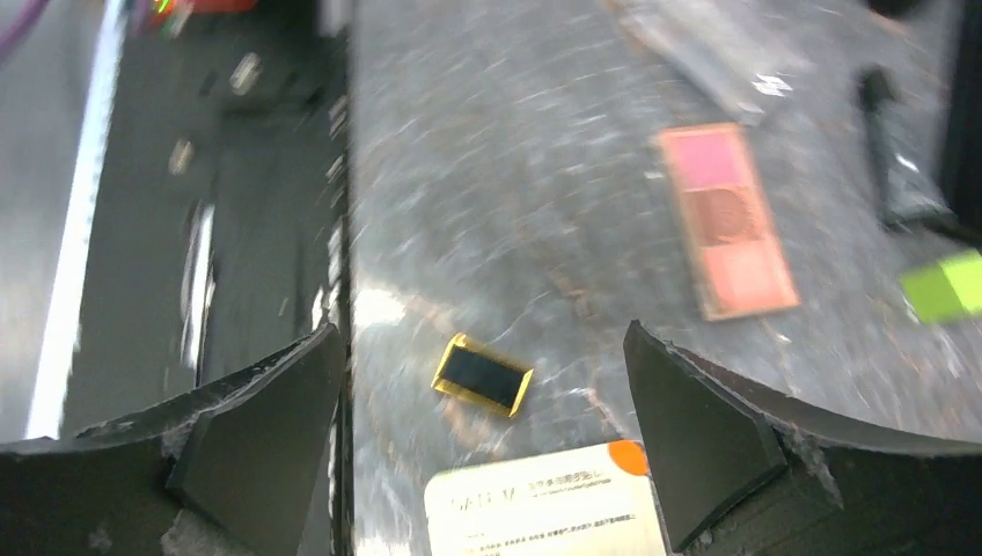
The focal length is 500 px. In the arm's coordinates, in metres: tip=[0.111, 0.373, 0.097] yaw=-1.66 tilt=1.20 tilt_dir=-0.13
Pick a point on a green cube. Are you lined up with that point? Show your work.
Green cube: pixel (943, 286)
Spot straight below the gripper: (469, 367)
Offset right in the image ~ 0.232 m
Offset up in the image ~ 0.041 m
Image right, in the arm's axes = (cos(yaw), sin(yaw)) = (cos(-1.66), sin(-1.66)) = (-0.089, -0.996)
Image up, in the arm's axes = (-sin(yaw), cos(yaw)) = (0.996, -0.089)
Move = offset right * image right + offset up * image up = 0.232 * (-0.089, -0.996) + 0.041 * (0.996, -0.089) = (0.020, -0.235) m
Goal = tip + move = (0.111, 0.373) + (0.020, -0.235) = (0.131, 0.138) m
Distance to move = sqrt(0.020**2 + (-0.235)**2) = 0.236 m
Lined up (within 0.02 m)? 0.236 >= 0.02, so no
